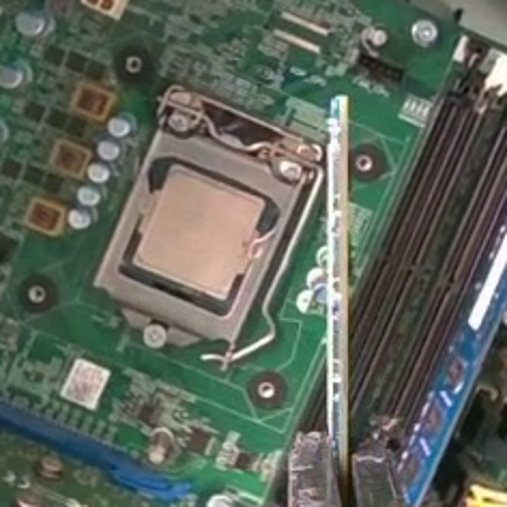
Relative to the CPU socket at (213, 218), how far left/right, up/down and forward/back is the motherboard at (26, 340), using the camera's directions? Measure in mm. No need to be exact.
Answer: left 57, down 38, forward 6
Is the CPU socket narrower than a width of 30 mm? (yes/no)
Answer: No
